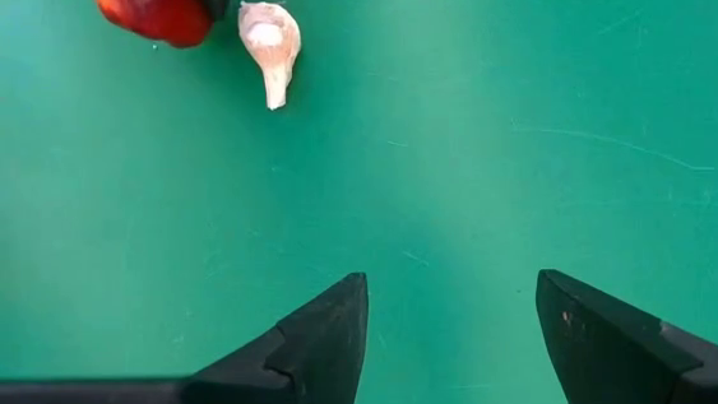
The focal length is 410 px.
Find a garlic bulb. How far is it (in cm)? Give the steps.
Location: (268, 26)
Edge pixels: (254, 57), (300, 39)
Span in the image = √((300 − 254)² + (57 − 39)²) = 49 px
Physical span ≈ 3.4 cm
Depth = focal length × physical span / span in the image = 410 × 3.4 / 49 = 28.4 cm
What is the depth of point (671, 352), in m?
0.062
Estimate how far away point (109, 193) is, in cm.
30.2
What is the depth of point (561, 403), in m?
0.282
